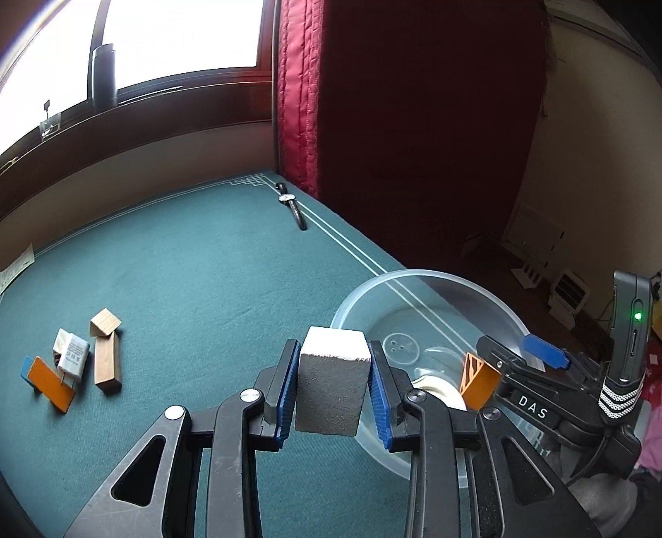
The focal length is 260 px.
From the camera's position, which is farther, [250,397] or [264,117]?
[264,117]

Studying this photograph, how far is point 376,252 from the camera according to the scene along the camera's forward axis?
13.78 inches

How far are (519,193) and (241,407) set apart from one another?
6.639 ft

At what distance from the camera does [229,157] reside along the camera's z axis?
0.530 meters

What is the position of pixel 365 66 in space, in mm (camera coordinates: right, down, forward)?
(62, -383, 331)

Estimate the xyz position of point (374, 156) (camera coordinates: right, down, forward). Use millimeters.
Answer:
(88, -251, 466)

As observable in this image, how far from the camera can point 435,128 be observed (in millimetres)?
513

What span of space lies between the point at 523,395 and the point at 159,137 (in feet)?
2.283

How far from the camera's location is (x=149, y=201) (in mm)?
424

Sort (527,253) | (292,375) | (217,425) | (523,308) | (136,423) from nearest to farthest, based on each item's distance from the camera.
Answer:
(217,425), (292,375), (136,423), (523,308), (527,253)

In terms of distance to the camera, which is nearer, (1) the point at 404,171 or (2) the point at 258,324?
(2) the point at 258,324

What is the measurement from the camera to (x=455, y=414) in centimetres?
7.0

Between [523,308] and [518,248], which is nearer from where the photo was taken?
[523,308]

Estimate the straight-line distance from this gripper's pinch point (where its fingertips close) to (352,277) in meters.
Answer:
0.181

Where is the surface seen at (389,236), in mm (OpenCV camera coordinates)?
(151, -116, 642)

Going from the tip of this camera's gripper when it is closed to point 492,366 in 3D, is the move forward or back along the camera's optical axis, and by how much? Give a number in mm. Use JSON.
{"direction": "forward", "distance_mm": 27}

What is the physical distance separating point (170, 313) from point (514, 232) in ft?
6.809

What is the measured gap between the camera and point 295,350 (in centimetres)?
11.0

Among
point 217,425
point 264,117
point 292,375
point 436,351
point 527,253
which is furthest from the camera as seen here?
point 527,253

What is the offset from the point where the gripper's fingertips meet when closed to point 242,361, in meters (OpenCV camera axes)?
(-0.078, 0.036, 0.077)

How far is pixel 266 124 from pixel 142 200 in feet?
1.142

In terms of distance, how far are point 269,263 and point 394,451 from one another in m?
0.275

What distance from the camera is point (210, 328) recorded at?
9.03 inches

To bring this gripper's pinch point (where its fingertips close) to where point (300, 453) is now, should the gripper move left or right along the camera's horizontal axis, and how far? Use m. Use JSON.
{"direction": "left", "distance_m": 0.022}

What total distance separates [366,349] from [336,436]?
0.353 feet

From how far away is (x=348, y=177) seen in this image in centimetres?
46.5

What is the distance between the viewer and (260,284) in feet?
0.927
